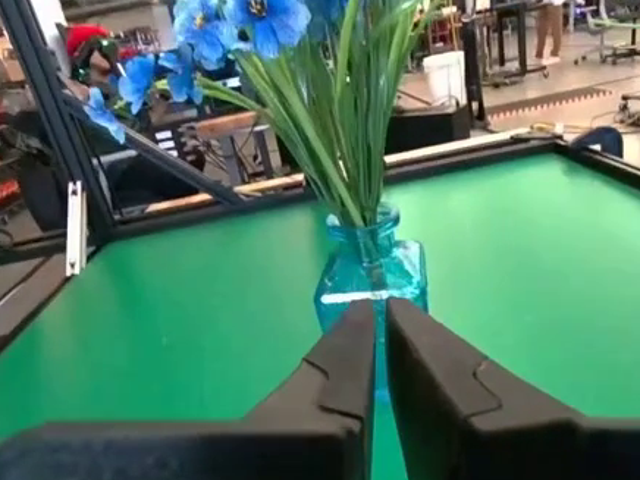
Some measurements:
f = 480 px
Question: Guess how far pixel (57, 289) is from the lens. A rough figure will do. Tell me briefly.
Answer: The estimated depth of pixel (57, 289) from the camera is 63 centimeters.

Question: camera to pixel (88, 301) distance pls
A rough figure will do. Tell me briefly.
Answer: Measured from the camera, pixel (88, 301) is 57 centimeters away.

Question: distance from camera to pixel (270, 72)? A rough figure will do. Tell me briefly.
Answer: Pixel (270, 72) is at a depth of 24 centimeters.

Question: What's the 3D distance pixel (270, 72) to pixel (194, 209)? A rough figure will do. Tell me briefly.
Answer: The segment joining pixel (270, 72) and pixel (194, 209) has a length of 59 centimeters.

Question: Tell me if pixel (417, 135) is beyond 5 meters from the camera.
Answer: No

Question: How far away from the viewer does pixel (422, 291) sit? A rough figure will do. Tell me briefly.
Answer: Relative to the camera, pixel (422, 291) sits at a depth of 27 centimeters.

